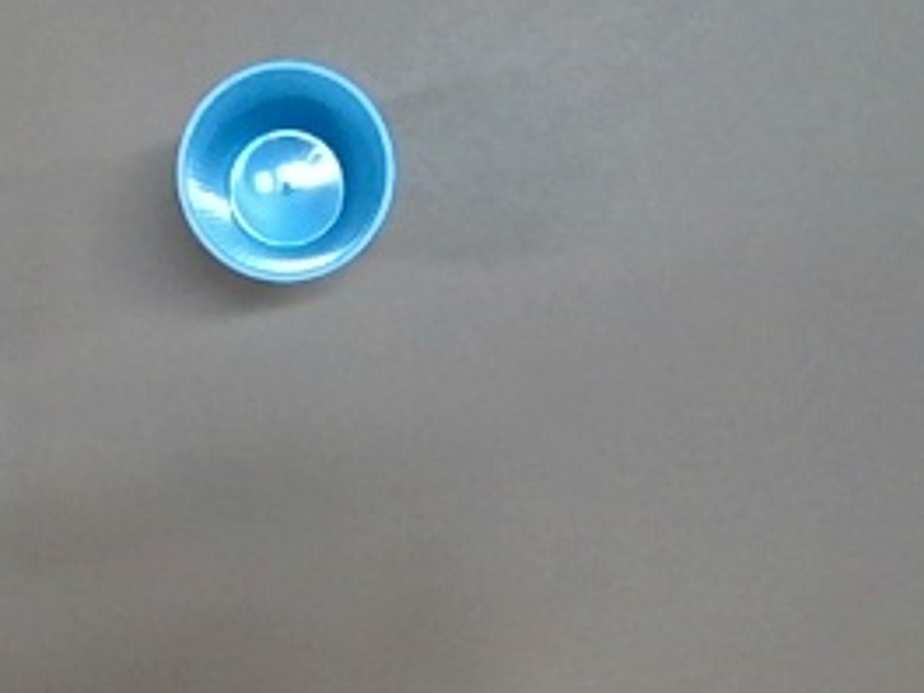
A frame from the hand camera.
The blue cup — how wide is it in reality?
89 millimetres.
